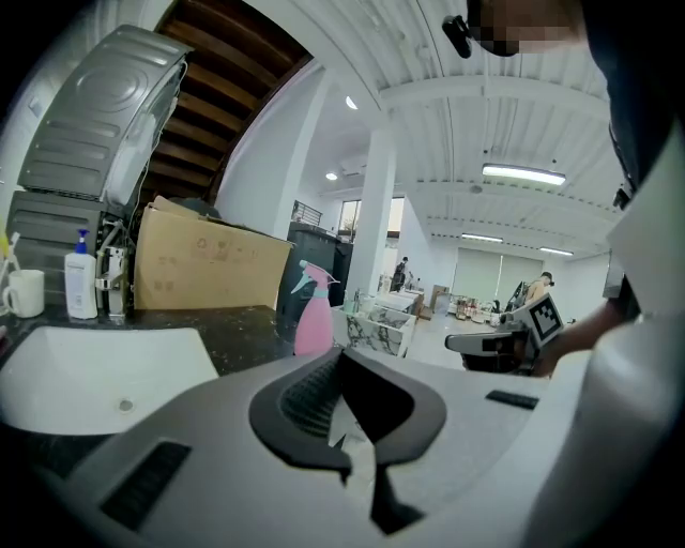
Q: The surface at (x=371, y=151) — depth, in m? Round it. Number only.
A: 1.50
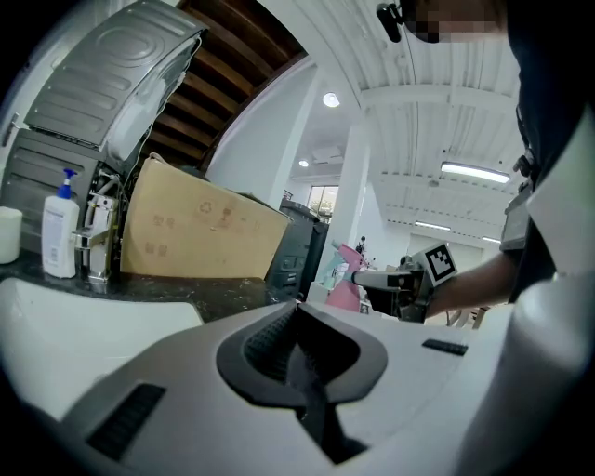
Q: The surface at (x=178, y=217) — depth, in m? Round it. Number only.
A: 0.29
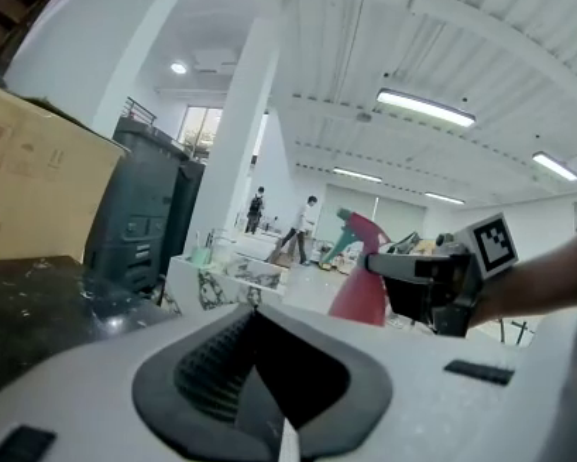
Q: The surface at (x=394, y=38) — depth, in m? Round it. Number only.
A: 1.49
